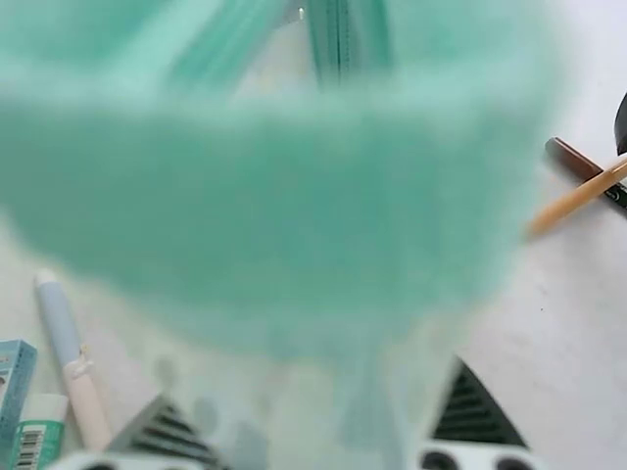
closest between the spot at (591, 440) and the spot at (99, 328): the spot at (591, 440)
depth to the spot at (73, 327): 0.255 meters
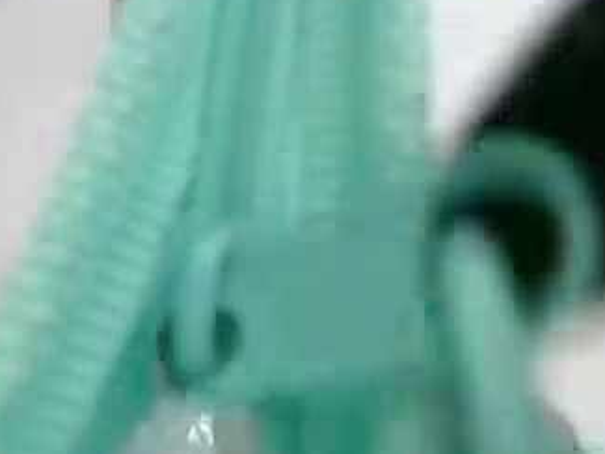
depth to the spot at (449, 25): 0.287 meters
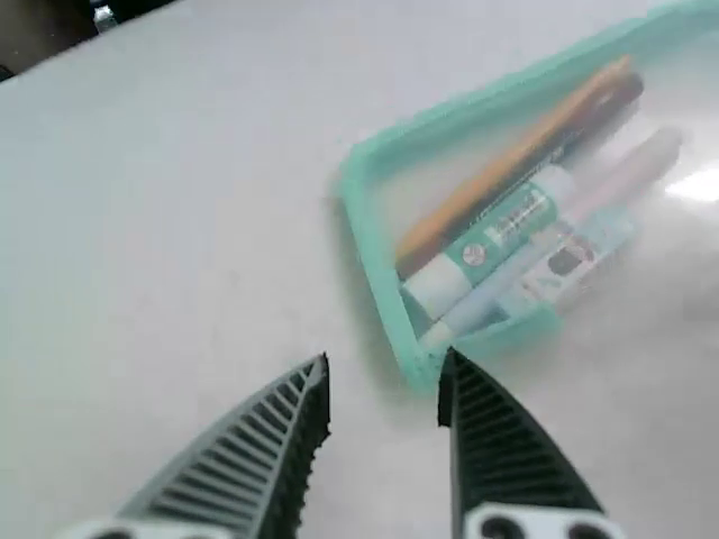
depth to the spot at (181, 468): 0.088 meters
